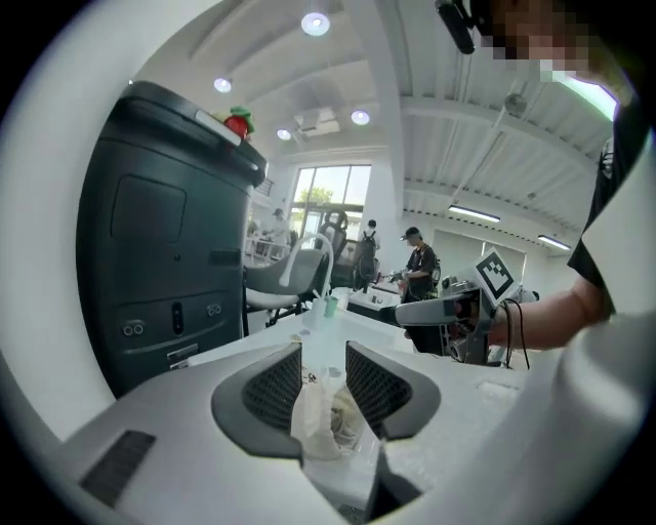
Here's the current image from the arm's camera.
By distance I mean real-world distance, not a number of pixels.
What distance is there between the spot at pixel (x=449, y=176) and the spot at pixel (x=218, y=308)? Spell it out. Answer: Three hundred seventy-five centimetres.
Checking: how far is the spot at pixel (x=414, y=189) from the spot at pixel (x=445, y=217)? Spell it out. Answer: Two hundred nineteen centimetres.
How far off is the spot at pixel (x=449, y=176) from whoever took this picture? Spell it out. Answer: Two hundred twenty-seven centimetres.
